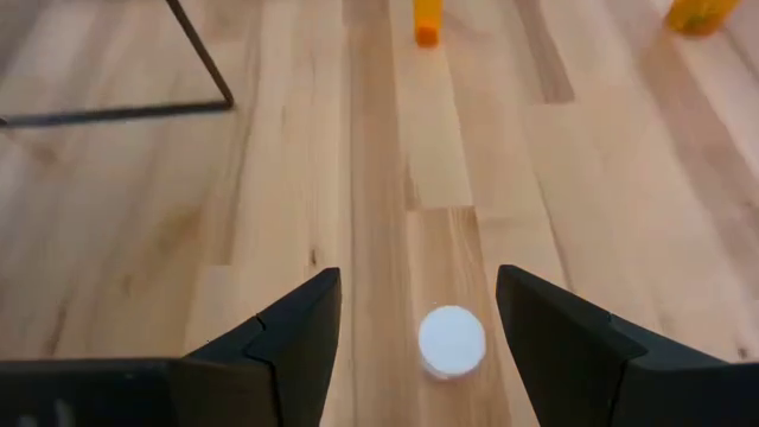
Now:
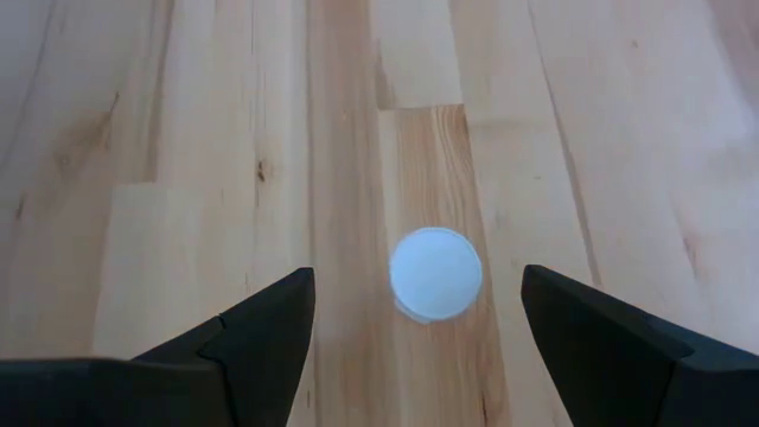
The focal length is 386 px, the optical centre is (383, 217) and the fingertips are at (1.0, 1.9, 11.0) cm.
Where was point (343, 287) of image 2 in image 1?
[378, 353]
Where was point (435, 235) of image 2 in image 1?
[451, 312]
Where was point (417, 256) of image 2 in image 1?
[438, 328]
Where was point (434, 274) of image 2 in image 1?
[450, 341]
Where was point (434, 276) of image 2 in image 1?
[450, 343]
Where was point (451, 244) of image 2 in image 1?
[463, 320]
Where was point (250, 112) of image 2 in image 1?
[306, 210]
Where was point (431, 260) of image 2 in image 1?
[447, 330]
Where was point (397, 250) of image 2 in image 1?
[422, 325]
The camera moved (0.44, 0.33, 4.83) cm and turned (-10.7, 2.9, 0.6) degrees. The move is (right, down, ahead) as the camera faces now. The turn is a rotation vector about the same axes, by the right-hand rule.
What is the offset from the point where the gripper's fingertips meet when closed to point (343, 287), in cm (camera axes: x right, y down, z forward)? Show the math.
Same point in image 1: (378, 353)
Lens distortion: small
With the camera's turn undone = (378, 353) rotated by (10.7, -2.9, -0.6) degrees = (360, 276)
Parallax in x = 360 - 343 = 17 px
Pixels from centre = 360 - 383 = -23 px
Depth = (focal length * move right - pixels from centre * move ahead) / parallax = (386 * 0.44 - (-23) * 4.83) / 17 = (169.84 - (-111.09)) / 17 = 280.93 / 17 = 16.5 cm
Right of the camera = (x - centre x) * depth / focal length = (343 - 383) * 16.5 / 386 = -1.7 cm
Down from the camera = (y - centre y) * depth / focal length = (287 - 217) * 16.5 / 386 = 3.0 cm
Offset = (right, down, depth) - fingertips = (-1.7, 3.0, 16.5) - (1.0, 1.9, 11.0) = (-2.7, 1.1, 5.5) cm
Between the fingers? no
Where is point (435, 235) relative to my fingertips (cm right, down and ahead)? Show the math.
Same point in image 1: (451, 312)
Lens distortion: small
With the camera's turn undone = (451, 312) rotated by (10.7, -2.9, -0.6) degrees = (430, 237)
Parallax in x = 430 - 435 = -5 px, too small to triangulate
Estimated depth ~ 11.0 cm
Right of the camera = (x - centre x) * depth / focal length = (435 - 383) * 11.0 / 386 = 1.5 cm
Down from the camera = (y - centre y) * depth / focal length = (235 - 217) * 11.0 / 386 = 0.5 cm
Offset = (right, down, depth) - fingertips = (1.5, 0.5, 11.0) - (1.0, 1.9, 11.0) = (0.5, -1.4, 0.0) cm
Between the fingers? maybe
